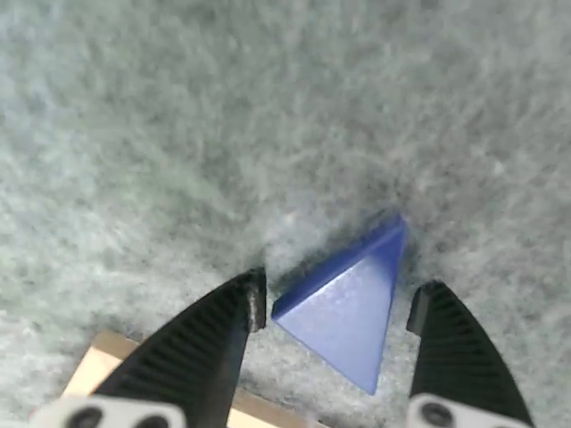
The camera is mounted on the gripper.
From the viewpoint of this photo, the dark blue triangle at (352,325) is 12.2 cm away.
From the lens, pixel (512,238) is about 11.2 cm away.
Pixel (562,138) has a depth from the camera of 9.8 cm.
Of pixel (431,198) and pixel (169,293), nearest the camera position is pixel (431,198).
From the camera's viewpoint, the farther of pixel (51,88) and pixel (240,265) is pixel (240,265).
